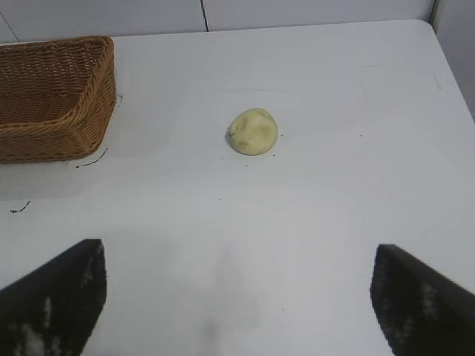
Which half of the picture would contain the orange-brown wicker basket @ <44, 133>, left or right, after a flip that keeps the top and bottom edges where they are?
right
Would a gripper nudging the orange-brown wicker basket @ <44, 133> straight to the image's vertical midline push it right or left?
right
